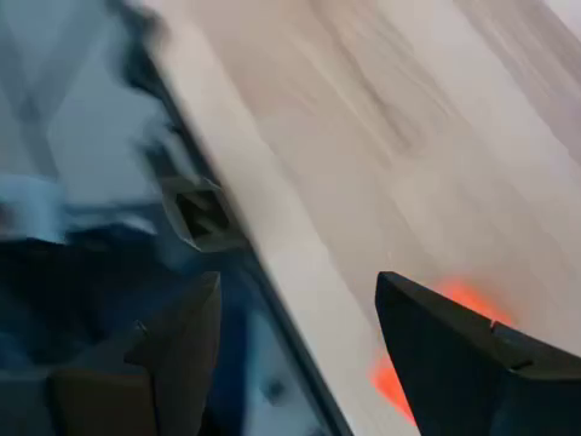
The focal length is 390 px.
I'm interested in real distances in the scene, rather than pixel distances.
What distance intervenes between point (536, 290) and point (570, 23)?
0.11m

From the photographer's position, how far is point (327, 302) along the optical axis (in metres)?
0.24

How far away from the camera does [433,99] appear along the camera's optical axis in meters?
0.19

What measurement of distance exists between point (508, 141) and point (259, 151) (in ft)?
0.46

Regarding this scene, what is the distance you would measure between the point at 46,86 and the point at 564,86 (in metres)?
0.48

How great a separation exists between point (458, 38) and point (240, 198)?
15.5cm

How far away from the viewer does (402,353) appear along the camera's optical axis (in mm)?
91

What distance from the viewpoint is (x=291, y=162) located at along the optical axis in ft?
0.79

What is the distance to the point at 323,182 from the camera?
230mm

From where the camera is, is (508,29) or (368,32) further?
(368,32)

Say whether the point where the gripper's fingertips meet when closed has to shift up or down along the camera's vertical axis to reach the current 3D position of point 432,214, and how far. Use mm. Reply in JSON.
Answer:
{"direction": "up", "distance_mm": 20}

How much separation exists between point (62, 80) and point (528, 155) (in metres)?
0.43

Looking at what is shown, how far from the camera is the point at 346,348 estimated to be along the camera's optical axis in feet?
0.76

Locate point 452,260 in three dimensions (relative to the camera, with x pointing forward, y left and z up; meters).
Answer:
(0.195, -0.077, -0.021)

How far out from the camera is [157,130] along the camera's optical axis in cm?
31.4

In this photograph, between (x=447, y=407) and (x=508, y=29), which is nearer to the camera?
(x=447, y=407)

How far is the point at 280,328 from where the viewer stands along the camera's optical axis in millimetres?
258

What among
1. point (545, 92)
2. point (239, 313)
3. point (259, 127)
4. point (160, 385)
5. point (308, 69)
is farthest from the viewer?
point (239, 313)

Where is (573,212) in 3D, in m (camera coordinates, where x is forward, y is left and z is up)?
(0.167, -0.114, 0.002)

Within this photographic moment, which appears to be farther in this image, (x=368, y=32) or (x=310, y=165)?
(x=310, y=165)

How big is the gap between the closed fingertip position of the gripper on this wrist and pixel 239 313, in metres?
0.18

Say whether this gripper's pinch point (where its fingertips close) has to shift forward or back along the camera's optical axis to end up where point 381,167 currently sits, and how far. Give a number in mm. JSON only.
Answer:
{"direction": "forward", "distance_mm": 100}

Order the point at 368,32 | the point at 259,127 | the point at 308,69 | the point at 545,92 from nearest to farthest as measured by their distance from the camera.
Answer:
the point at 545,92 → the point at 368,32 → the point at 308,69 → the point at 259,127

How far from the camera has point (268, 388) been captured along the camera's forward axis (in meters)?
0.27

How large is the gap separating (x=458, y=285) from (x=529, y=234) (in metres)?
0.04

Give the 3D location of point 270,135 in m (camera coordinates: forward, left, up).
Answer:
(0.249, 0.013, 0.053)

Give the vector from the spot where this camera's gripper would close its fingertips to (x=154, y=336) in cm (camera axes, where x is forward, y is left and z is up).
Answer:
(-4.3, 2.6, -0.2)
